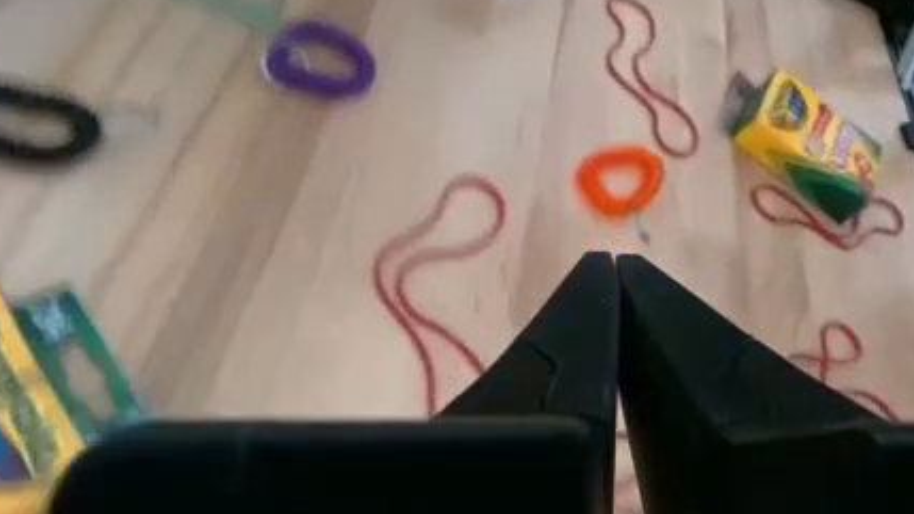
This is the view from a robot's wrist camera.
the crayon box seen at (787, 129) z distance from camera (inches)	18
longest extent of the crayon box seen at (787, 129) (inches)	5
